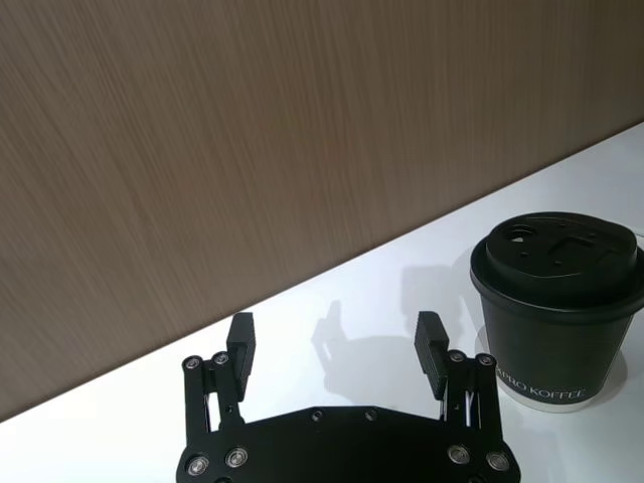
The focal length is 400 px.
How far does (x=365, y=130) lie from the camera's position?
1.308 feet

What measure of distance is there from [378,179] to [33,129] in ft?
1.006

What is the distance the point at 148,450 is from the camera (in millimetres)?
282

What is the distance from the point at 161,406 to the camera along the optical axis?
12.44 inches

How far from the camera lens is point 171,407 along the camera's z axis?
313 mm

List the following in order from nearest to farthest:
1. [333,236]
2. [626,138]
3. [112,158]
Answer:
[112,158], [333,236], [626,138]

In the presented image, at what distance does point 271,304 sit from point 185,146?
0.171 m

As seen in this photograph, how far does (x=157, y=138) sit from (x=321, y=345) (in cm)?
21.7

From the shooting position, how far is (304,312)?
1.244 ft

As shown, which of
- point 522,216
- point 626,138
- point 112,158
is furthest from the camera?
point 626,138

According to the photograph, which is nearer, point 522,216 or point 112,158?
point 522,216

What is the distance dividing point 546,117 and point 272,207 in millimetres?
389

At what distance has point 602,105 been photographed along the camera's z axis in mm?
556

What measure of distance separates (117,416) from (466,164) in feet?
1.463

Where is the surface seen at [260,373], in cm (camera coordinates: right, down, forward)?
(-5.0, 10.7, 32.3)

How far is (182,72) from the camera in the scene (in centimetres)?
30.4

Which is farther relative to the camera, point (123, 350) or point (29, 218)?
point (123, 350)

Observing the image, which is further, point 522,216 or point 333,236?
point 333,236

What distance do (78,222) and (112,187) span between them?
0.126ft

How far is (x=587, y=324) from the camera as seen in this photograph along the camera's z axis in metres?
0.189

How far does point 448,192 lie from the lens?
486mm

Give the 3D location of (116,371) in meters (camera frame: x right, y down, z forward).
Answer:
(-0.188, 0.118, 0.361)

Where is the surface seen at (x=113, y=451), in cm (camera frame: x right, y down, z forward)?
(-15.2, 15.2, 28.7)
